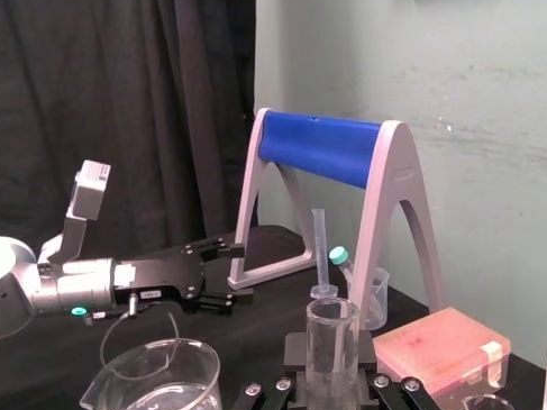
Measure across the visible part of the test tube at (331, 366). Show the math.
Actual span ≈ 1.6 cm
Opposite edges: (307, 366), (356, 367)
Span in the image = √((356 - 307)² + (367 - 366)²) = 49 px
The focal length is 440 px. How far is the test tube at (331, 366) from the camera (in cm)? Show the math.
Distance = focal length × actual span / span in the image = 440 × 1.6 / 49 = 14.4 cm
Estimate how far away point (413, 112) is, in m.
0.927
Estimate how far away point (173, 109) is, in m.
1.102
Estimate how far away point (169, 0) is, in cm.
101.7
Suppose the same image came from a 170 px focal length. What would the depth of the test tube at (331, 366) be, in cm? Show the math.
Distance = focal length × actual span / span in the image = 170 × 1.6 / 49 = 5.6 cm
